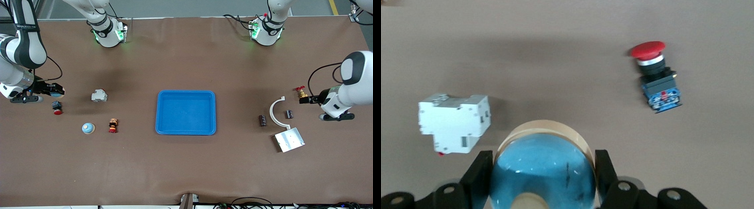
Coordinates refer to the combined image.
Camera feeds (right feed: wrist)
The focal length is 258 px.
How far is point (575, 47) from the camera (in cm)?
31.7
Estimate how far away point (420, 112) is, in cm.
31.2
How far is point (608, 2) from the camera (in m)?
0.303
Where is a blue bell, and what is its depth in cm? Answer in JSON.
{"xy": [543, 175], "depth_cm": 12.7}
